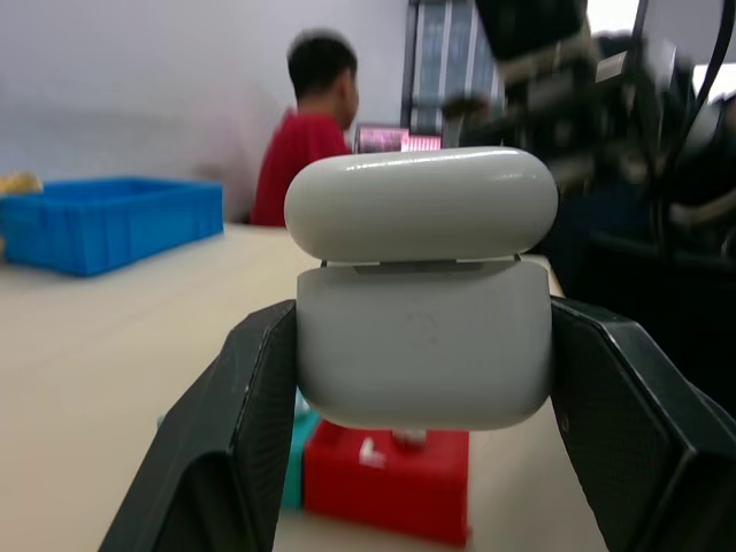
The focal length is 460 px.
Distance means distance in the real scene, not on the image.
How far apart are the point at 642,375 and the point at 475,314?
29 millimetres

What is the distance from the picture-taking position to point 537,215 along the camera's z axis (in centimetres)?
8.0

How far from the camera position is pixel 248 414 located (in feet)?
0.206

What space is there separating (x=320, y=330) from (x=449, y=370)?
0.085ft

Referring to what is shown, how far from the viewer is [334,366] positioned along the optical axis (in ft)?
0.289

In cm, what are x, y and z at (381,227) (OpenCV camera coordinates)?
(0.3, -1.0, 8.2)

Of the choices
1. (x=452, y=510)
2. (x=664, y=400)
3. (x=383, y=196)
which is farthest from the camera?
(x=452, y=510)

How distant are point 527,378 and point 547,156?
0.134 metres

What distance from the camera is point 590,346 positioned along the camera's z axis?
0.247 feet

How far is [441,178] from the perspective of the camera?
0.263 ft

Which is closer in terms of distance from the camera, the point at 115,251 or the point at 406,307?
the point at 406,307

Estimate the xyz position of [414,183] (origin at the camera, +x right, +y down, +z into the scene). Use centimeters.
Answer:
(0.9, -1.7, 8.1)

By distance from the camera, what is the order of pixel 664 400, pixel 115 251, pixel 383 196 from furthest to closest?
pixel 115 251 > pixel 383 196 > pixel 664 400

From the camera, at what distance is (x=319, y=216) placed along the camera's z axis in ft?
0.273

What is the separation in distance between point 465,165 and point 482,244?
0.015 m

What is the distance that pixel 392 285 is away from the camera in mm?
89

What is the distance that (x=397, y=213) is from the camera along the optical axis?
3.19 inches

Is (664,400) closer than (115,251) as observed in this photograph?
Yes

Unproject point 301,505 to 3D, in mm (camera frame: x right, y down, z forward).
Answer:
(-30, 109, 218)

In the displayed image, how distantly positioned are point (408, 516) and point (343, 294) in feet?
0.509

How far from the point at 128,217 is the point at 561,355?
0.638 meters

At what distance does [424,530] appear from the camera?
20.3 centimetres

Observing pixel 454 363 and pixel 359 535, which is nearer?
pixel 454 363
